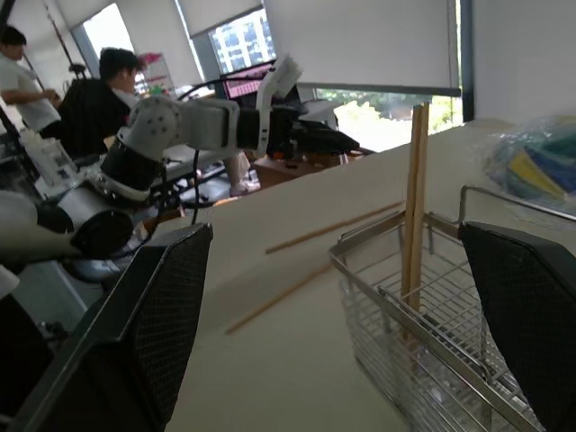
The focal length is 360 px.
Query: What is the Euclidean distance between the point at (503,259) and the point at (410,205) (inches)?
Result: 8.1
Query: The point at (293,286) or the point at (517,324), which one's closer?
Result: point at (517,324)
Query: Need depth of the point at (140,190) from the camera. Measure in inches.
Result: 16.6
